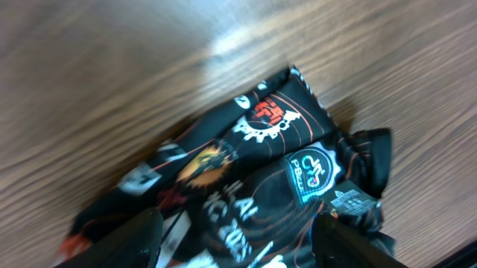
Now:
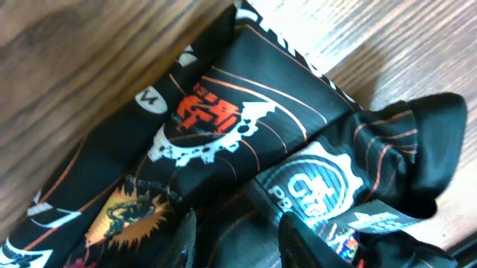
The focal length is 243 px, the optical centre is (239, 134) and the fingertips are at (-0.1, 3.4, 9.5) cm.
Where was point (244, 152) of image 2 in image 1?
[278, 140]
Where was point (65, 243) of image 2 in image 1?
[168, 173]
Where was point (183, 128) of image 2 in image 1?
[256, 116]
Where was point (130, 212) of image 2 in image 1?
[211, 161]
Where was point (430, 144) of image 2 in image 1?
[376, 154]
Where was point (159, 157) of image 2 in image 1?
[238, 130]
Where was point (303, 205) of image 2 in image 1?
[307, 176]
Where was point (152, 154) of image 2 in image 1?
[234, 128]
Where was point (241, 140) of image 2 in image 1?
[279, 132]
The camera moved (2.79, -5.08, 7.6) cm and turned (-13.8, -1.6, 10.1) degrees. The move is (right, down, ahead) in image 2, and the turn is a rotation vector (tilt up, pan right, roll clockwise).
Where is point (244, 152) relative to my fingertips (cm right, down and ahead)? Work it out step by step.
Same point in image 1: (278, 140)
Lens distortion: small
With the camera's turn undone = (278, 140) rotated by (13.8, 1.6, -10.1) degrees = (281, 73)
Disparity in y = 73 − 152 = -79 px
Pixels from centre = 73 − 134 = -61 px
Depth = (focal length × move down − pixels from centre × move ahead) ÷ disparity = (243 × (-5.08) − (-61) × 7.6) ÷ (-79) = (-1234.44 − (-463.6)) ÷ (-79) = -770.84 ÷ (-79) = 9.8 cm
Right of the camera = (x − centre x) × depth ÷ focal length = (244 − 239) × 9.8 ÷ 243 = 0.2 cm
Down from the camera = (y − centre y) × depth ÷ focal length = (152 − 134) × 9.8 ÷ 243 = 0.7 cm
Offset = (right, down, depth) − fingertips = (0.2, 0.7, 9.8) − (-0.1, 3.4, 9.5) = (0.3, -2.7, 0.3) cm
Would the fingertips close on that exact spot? no
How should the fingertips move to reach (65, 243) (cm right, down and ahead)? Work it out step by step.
Same point in image 1: (168, 173)
Lens distortion: small
With the camera's turn undone = (168, 173) rotated by (13.8, 1.6, -10.1) degrees = (179, 125)
Disparity in y = 125 − 243 = -118 px
Pixels from centre = 125 − 134 = -9 px
Depth = (focal length × move down − pixels from centre × move ahead) ÷ disparity = (243 × (-5.08) − (-9) × 7.6) ÷ (-118) = (-1234.44 − (-68.4)) ÷ (-118) = -1166.04 ÷ (-118) = 9.9 cm
Right of the camera = (x − centre x) × depth ÷ focal length = (65 − 239) × 9.9 ÷ 243 = -7.1 cm
Down from the camera = (y − centre y) × depth ÷ focal length = (243 − 134) × 9.9 ÷ 243 = 4.4 cm
Offset = (right, down, depth) − fingertips = (-7.1, 4.4, 9.9) − (-0.1, 3.4, 9.5) = (-7.0, 1.0, 0.4) cm
Would the fingertips close on that exact spot? no
